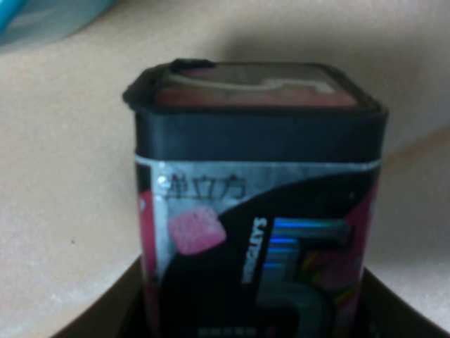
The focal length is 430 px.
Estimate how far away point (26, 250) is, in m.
0.159
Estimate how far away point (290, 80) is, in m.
0.087
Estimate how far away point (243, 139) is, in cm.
6.6
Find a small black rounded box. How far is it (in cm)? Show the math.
Position in the image: (256, 204)
Endpoints: (138, 198), (373, 198)
Size in the image = 373 - 138 = 235 px
Actual size ≈ 3.9 cm
Distance = focal length * actual size / size in the image = 430 * 3.9 / 235 = 7.1 cm
